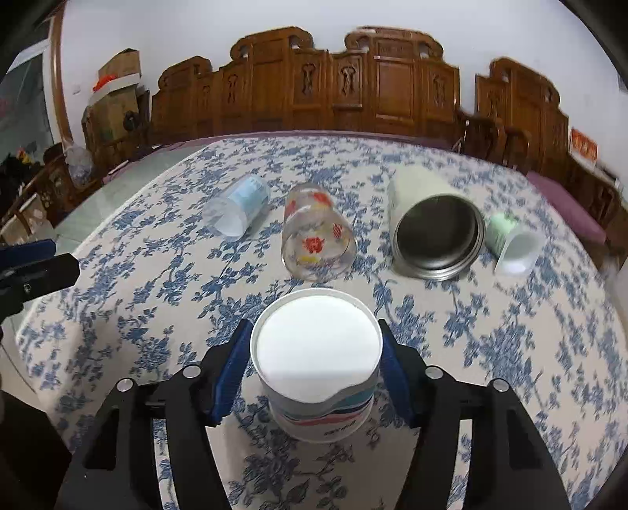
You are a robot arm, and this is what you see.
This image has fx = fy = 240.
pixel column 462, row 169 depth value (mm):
457
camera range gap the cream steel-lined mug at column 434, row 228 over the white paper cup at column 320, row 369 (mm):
143
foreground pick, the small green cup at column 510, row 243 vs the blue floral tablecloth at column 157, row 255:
small green cup
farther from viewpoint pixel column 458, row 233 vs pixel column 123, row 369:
pixel column 458, row 233
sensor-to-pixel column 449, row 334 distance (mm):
175
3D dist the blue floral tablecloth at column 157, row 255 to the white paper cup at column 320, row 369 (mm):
283
